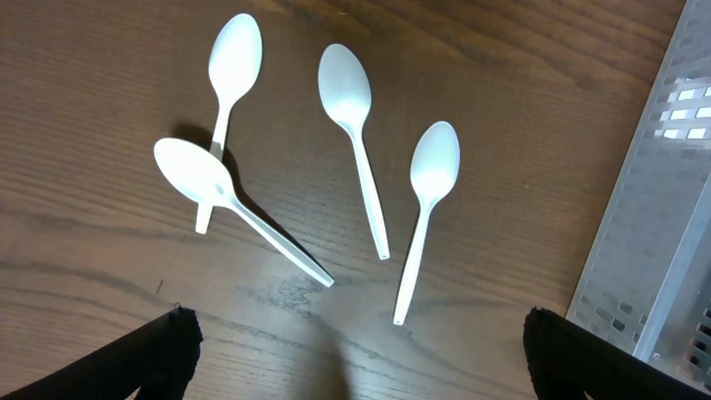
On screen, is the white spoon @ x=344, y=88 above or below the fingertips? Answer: The white spoon @ x=344, y=88 appears above the fingertips in the image.
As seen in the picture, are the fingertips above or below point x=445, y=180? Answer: In the picture, the fingertips are below point x=445, y=180.
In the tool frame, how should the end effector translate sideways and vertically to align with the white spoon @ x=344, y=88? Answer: The sideways and vertical offset from the gripper's axis to the white spoon @ x=344, y=88 is 9mm to the left and 30mm up.
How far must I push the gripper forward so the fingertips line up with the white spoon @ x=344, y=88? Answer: The gripper's remaining advance to be level with the white spoon @ x=344, y=88 is 204mm.
